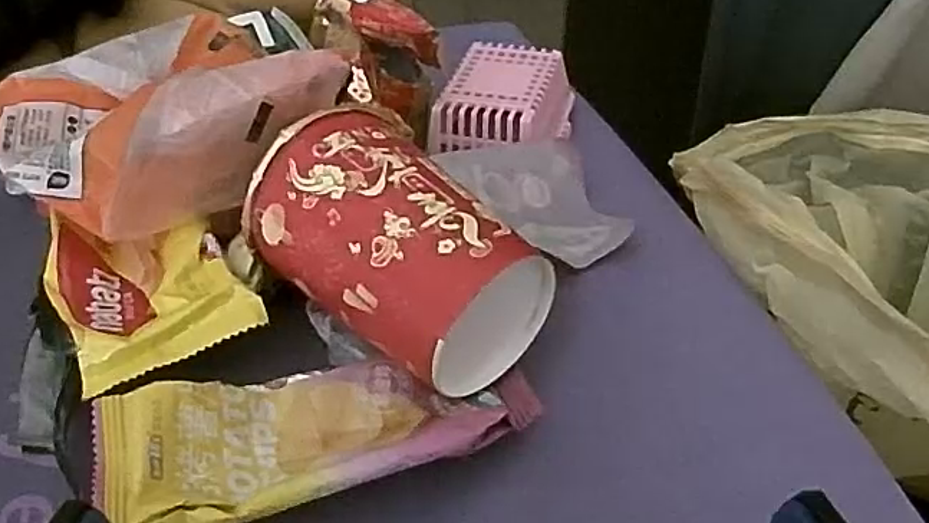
Hey, which is nearer the camera, the pink slotted basket at pixel <506, 91> or the yellow snack wrapper at pixel <162, 299>?
Options: the yellow snack wrapper | the pink slotted basket
the yellow snack wrapper
Do you know how wide the red paper cup at pixel <346, 209> is?
Options: 5 cm | 2 cm
5 cm
Find the distance between the red paper cup at pixel <346, 209> and the camera.
Options: 45 cm | 26 cm
26 cm
Give me a length estimate for the red paper cup at pixel <346, 209>.
Options: 10 cm | 17 cm | 27 cm | 45 cm
10 cm
